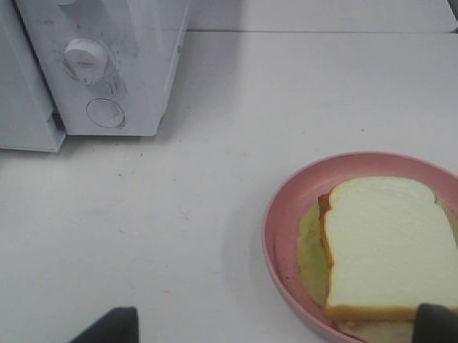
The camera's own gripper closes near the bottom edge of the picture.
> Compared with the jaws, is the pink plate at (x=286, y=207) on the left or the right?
right
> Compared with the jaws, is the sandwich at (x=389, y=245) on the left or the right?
right
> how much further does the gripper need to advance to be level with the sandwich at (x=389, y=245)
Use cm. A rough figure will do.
25 cm
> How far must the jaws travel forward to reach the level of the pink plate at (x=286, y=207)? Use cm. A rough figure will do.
32 cm
